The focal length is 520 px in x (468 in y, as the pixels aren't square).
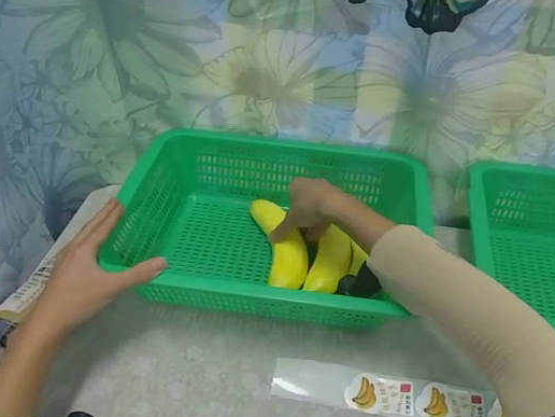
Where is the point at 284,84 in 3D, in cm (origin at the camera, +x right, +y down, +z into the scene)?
(0.8, -16.3, 60.5)

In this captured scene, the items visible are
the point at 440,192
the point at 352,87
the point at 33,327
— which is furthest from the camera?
the point at 440,192

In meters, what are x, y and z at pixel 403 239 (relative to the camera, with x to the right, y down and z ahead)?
(0.111, 0.030, 0.453)

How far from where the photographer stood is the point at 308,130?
0.653m

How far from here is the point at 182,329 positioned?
57.4cm

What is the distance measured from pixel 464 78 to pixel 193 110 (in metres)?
0.328

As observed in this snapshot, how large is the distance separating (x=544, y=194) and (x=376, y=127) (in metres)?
0.243

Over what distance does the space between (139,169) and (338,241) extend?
0.256 m

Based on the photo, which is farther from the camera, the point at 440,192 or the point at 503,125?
the point at 440,192

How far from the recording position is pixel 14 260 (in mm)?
584

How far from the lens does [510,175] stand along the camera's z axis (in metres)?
0.648

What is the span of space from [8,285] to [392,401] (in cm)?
43.3

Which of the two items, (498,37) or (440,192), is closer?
(498,37)

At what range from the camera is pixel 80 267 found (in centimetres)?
48.2

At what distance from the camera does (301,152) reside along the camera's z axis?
26.07 inches

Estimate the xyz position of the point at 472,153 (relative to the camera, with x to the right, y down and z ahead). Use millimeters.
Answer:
(241, -76, 628)

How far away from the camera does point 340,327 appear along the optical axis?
1.870 ft

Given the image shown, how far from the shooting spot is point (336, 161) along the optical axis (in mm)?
665

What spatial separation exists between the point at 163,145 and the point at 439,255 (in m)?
0.373

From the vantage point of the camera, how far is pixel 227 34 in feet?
1.837

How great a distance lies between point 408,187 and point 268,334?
0.253m

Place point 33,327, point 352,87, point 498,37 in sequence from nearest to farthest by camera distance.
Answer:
point 33,327
point 498,37
point 352,87
